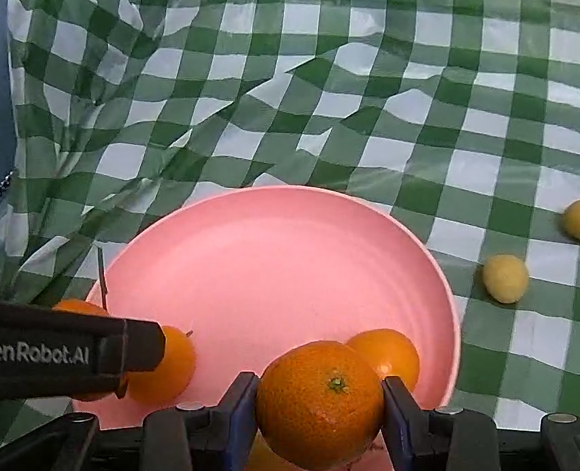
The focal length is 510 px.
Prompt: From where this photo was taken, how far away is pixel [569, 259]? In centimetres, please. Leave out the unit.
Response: 27

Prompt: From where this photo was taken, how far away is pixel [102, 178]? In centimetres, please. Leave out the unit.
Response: 37

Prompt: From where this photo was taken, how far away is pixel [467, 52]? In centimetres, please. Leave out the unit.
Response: 41

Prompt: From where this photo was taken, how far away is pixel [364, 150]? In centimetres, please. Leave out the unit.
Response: 35

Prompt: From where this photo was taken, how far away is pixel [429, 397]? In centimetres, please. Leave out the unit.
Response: 21

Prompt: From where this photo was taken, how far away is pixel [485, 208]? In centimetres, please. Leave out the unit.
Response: 31

